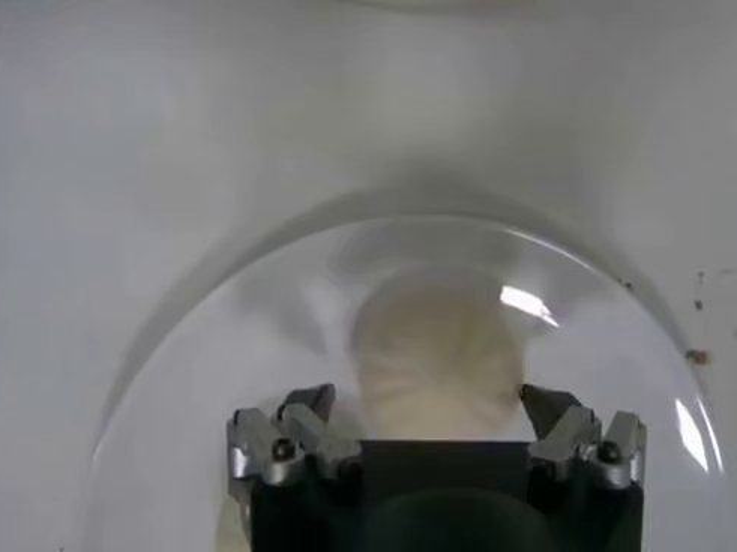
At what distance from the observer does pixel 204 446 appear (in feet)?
0.783

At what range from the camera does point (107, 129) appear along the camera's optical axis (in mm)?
250

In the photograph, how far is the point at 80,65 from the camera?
25.1 cm

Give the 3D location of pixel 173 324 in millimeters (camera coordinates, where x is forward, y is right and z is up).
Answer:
(248, -95, -24)

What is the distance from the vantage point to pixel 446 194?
0.839ft

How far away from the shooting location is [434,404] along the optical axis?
0.253 m

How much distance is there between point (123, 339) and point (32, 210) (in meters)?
0.075

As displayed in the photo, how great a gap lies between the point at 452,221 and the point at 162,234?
0.466 ft

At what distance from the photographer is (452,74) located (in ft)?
0.846

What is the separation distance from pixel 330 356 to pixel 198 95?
0.146 metres

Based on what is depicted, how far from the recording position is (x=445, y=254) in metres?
0.241

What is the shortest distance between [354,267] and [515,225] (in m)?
0.090

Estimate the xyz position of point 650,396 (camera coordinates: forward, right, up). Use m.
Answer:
(0.249, 0.150, -0.064)

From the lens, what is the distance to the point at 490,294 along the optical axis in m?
0.246

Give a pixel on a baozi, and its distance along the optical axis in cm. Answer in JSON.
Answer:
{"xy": [439, 360], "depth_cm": 24.6}
